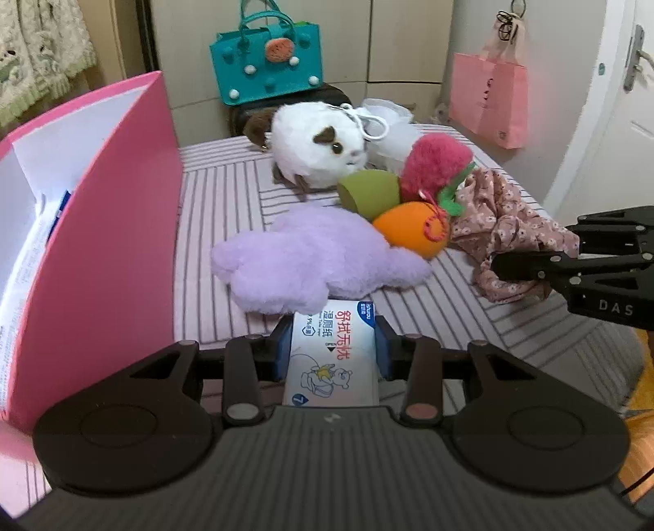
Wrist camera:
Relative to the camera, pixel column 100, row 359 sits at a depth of 7.5 cm.
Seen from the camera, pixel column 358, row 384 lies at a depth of 12.7 cm.
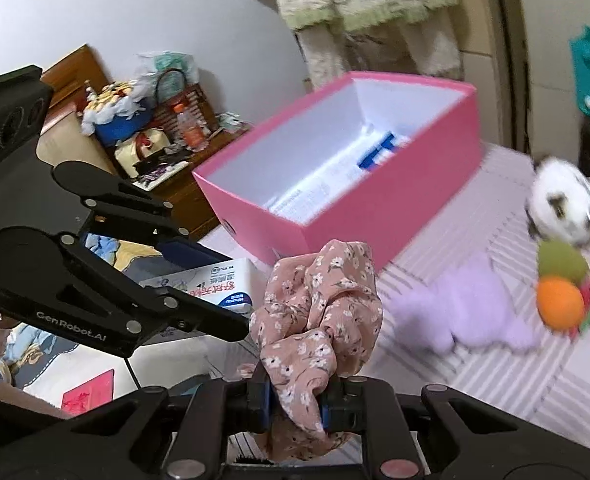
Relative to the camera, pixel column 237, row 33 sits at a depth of 133.4 cm.
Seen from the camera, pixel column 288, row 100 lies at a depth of 159.1 cm.
